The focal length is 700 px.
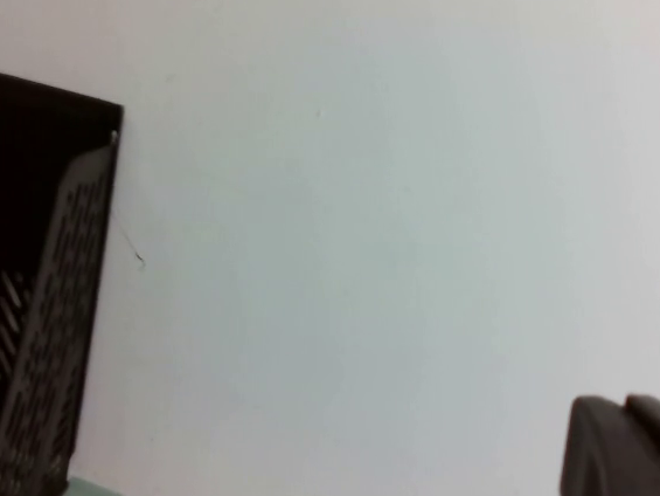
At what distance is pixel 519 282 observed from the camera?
437mm

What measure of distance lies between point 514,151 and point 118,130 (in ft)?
0.835

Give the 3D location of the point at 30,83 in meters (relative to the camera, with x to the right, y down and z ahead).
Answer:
(-0.202, -0.111, 0.482)

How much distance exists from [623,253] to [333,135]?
0.188 metres

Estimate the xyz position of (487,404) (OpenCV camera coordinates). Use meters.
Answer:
(0.102, 0.101, 0.457)

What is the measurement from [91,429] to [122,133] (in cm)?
22.1

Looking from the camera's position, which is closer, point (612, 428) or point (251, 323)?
point (612, 428)

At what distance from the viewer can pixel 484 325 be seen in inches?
17.62

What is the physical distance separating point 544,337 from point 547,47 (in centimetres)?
17.4

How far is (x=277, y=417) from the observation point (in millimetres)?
491

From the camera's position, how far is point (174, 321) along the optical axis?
492 mm

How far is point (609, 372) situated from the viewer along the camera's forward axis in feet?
1.436

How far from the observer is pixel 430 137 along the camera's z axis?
16.87 inches

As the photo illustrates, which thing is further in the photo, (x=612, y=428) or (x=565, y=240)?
(x=565, y=240)

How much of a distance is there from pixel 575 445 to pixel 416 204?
334mm

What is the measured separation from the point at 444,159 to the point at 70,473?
363mm

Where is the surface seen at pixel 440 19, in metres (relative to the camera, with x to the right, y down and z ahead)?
(0.064, -0.133, 0.413)

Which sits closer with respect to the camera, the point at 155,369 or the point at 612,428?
the point at 612,428

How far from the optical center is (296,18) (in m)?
0.429

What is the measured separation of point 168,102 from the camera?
457mm

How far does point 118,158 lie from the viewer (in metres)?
0.473
